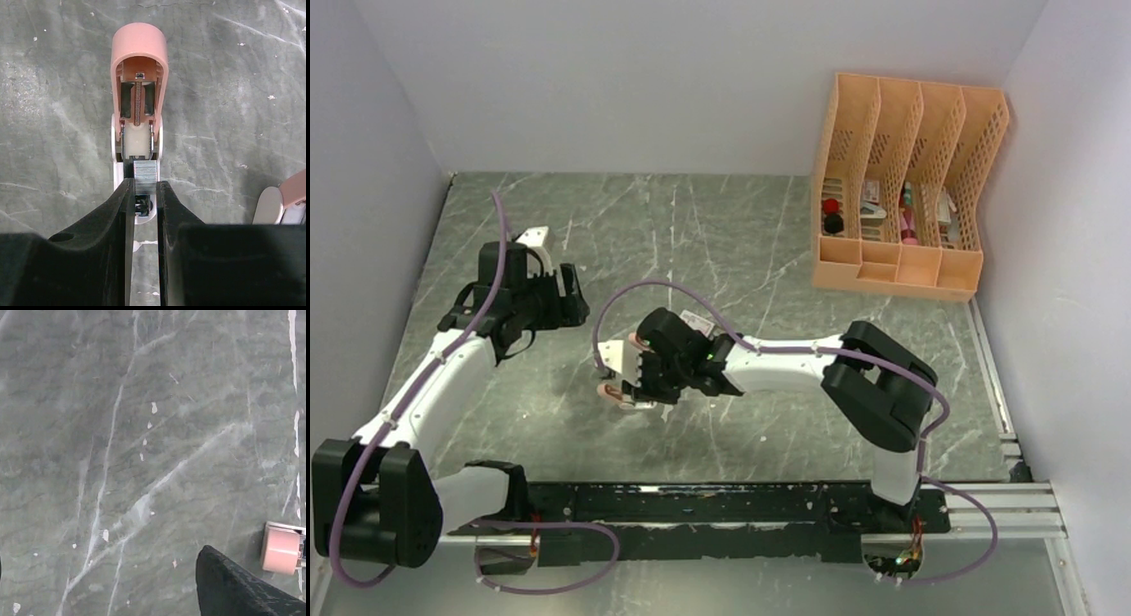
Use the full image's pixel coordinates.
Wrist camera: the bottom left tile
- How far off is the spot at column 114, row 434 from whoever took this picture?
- It's 10.4in away.
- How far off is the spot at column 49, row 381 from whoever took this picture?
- It's 9.9in away.
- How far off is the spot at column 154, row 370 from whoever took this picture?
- It's 10.7in away.
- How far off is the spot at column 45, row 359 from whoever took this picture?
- It's 9.9in away.
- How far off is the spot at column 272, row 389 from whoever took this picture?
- It's 11.8in away.
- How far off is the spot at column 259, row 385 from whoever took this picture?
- It's 11.7in away.
